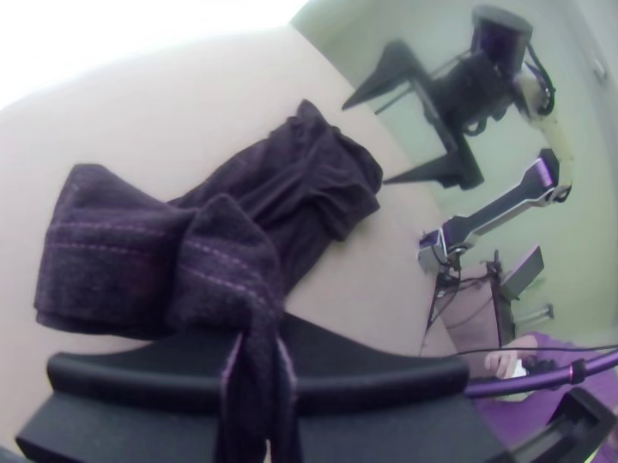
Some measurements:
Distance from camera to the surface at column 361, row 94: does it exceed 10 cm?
Yes

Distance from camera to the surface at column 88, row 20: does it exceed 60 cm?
No

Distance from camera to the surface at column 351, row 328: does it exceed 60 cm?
No

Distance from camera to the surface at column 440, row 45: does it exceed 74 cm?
Yes

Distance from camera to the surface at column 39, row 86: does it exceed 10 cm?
Yes

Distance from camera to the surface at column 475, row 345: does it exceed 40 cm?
Yes

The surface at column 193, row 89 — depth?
38.6 cm

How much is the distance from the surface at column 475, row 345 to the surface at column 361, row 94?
110.7 cm

